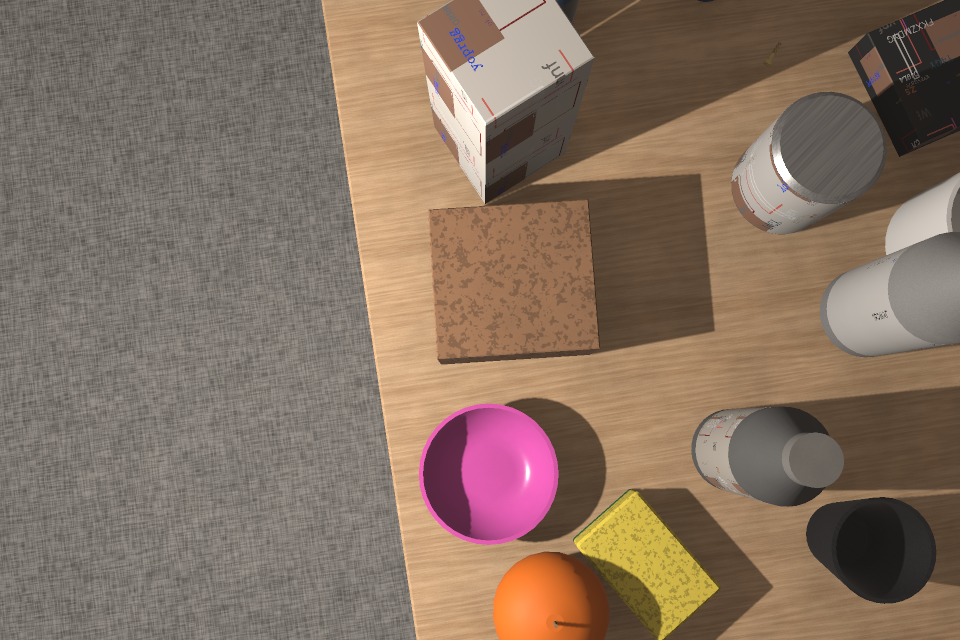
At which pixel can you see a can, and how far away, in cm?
[809, 163], 61.3 cm

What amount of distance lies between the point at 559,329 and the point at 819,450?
191mm

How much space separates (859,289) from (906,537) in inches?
6.69

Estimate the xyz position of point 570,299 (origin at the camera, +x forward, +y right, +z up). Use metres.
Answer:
(0.650, 0.061, 0.014)

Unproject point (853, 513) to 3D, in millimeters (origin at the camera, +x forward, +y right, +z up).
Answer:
(694, 270, -140)

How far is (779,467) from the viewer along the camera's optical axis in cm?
54.6

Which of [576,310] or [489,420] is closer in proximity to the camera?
[576,310]

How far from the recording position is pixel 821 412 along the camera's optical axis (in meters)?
0.71

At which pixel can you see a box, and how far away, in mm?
(513, 282), 651 mm

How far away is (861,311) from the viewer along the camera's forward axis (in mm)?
637

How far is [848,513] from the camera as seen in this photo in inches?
24.42

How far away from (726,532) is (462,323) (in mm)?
249

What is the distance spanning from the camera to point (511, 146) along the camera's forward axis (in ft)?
1.99

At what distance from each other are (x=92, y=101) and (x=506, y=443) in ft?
4.17

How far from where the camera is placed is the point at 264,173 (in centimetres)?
164.7

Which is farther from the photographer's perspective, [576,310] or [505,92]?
[576,310]

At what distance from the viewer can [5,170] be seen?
164.9 centimetres

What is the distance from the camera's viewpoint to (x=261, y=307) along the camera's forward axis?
1623 millimetres

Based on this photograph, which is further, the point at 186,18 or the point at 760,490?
the point at 186,18
